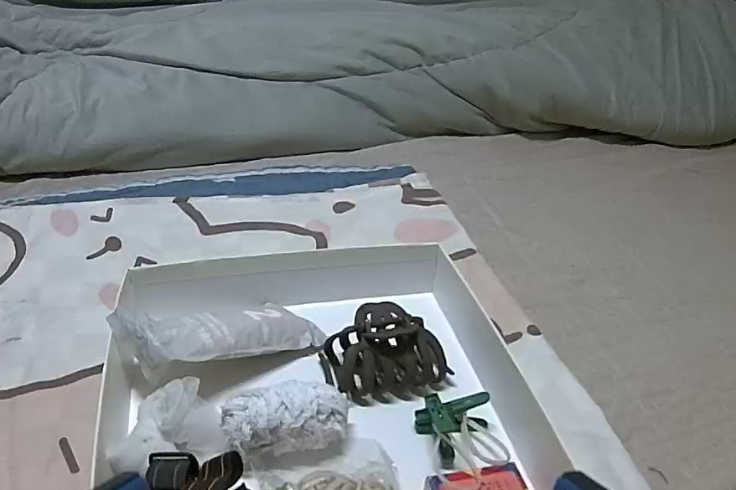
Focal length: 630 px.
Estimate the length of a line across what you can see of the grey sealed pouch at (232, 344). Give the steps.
True size ~ 15.3 cm
Opposite edges: (120, 343), (322, 345)
Size in pixels = sqrt((322 - 120)**2 + (345 - 343)**2) = 202 px
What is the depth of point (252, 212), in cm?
63.9
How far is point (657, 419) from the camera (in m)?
0.448
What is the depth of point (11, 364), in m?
0.453
